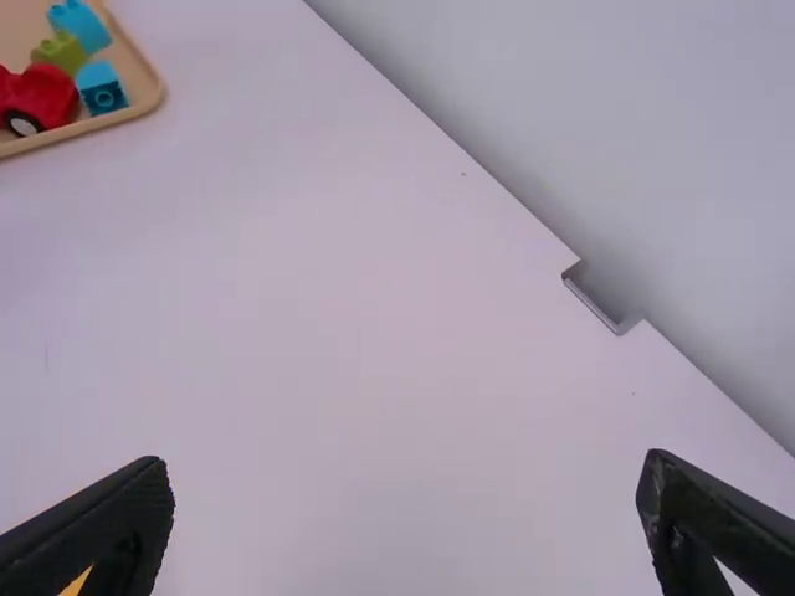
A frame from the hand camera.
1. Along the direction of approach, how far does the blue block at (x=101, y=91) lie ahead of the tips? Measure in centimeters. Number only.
35.3
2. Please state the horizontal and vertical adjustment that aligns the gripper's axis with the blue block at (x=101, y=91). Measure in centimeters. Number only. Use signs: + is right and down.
(-24.3, -5.7)
